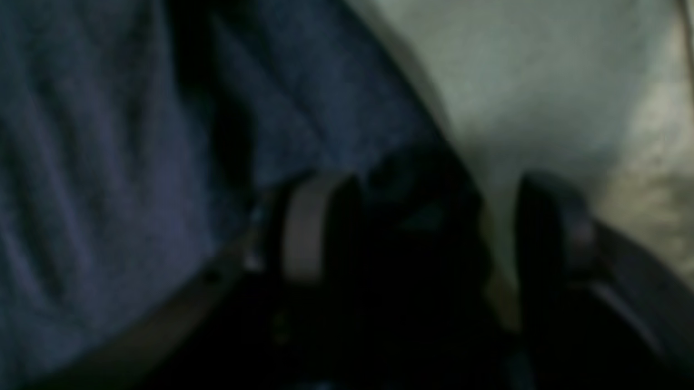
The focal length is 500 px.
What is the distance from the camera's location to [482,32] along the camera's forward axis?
12.8 centimetres

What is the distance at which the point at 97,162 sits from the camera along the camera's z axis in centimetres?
16.0

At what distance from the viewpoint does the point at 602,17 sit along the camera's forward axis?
0.378 feet

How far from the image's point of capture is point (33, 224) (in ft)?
0.551

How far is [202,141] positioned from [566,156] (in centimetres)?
9.4

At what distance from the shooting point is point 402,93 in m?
0.124

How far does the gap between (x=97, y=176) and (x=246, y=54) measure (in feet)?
0.189

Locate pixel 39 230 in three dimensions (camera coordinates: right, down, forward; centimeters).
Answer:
(-9.0, 1.2, 16.6)

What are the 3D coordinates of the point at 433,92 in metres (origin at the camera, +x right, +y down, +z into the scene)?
(0.023, -0.026, 0.129)

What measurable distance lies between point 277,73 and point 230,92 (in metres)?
0.014

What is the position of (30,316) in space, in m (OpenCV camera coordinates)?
(-0.091, 0.036, 0.161)

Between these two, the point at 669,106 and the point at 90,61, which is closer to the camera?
the point at 669,106

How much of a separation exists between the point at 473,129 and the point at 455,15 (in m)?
0.032

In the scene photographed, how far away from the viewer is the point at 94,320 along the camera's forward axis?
0.151 meters

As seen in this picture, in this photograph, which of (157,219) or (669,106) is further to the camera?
(157,219)

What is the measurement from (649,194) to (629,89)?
0.084 ft

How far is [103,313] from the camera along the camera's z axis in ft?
0.495

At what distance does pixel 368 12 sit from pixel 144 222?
0.085 m

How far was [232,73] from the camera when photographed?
145 mm

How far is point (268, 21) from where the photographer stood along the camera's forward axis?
14.4 centimetres

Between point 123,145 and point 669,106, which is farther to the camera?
point 123,145
